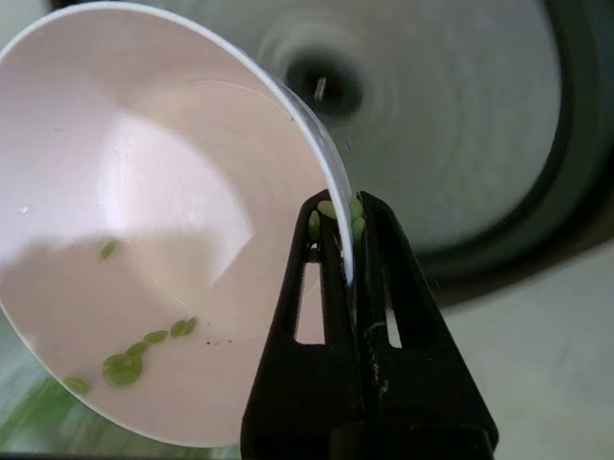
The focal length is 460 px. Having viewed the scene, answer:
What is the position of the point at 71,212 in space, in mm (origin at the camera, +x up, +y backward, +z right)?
(7, -176, -91)

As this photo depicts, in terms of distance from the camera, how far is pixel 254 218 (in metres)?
0.172

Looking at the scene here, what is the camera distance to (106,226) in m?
0.184

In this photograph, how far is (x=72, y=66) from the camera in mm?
141

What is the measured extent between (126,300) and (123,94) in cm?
8.0

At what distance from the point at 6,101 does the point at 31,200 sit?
39mm

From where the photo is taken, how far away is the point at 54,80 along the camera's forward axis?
144 mm

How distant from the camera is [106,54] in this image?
0.460ft

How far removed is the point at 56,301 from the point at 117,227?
3.6 centimetres

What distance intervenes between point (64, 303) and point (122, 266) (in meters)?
0.025

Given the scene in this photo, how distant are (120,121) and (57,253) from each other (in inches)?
2.20

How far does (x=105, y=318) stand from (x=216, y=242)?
0.052 m

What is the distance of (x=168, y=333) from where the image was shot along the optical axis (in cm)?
18.3

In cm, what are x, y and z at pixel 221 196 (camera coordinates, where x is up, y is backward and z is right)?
(1.3, -17.5, -3.3)

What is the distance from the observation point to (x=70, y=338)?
169mm

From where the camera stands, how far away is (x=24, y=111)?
0.485 feet

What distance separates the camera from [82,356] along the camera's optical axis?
0.554 feet

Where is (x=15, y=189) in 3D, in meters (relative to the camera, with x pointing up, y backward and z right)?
(0.015, -0.161, -0.104)
